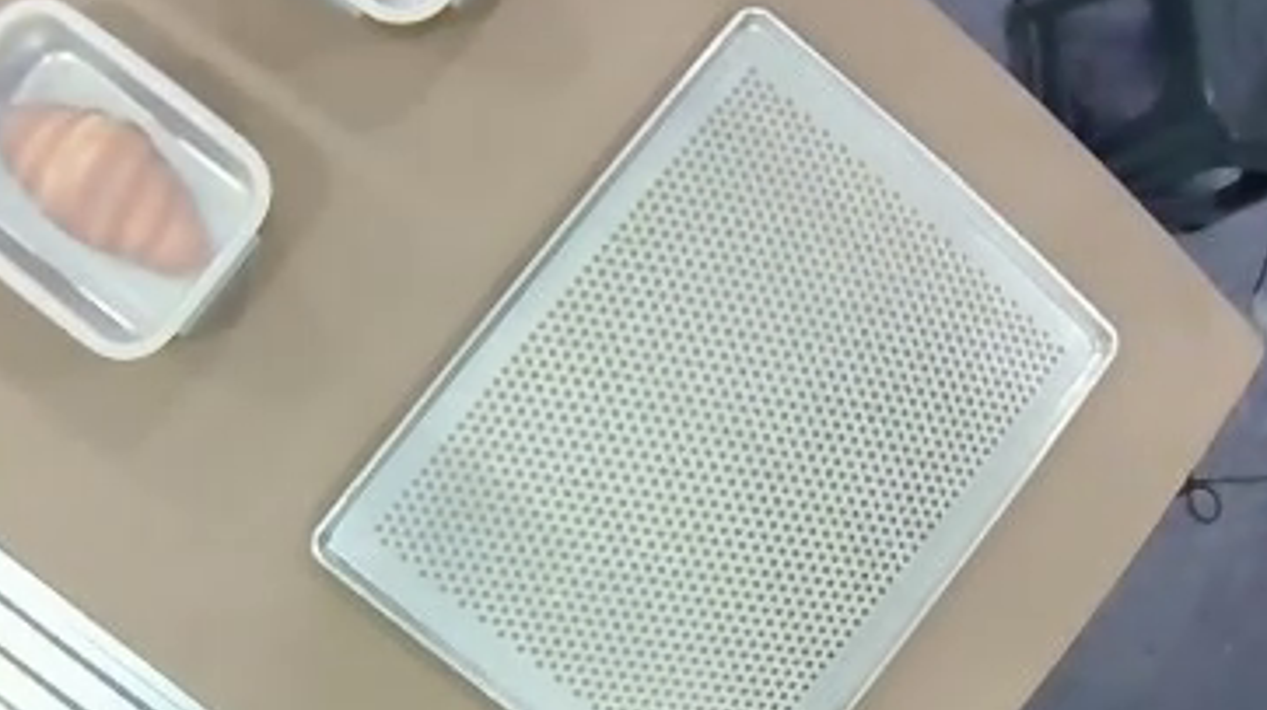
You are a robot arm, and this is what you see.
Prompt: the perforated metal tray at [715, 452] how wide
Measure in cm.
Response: 40.9 cm.

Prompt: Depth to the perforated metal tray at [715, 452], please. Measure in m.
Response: 0.711 m.

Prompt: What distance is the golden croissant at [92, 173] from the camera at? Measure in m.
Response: 0.646 m.

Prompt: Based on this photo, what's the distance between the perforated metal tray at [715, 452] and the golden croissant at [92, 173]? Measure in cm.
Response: 37.9 cm.

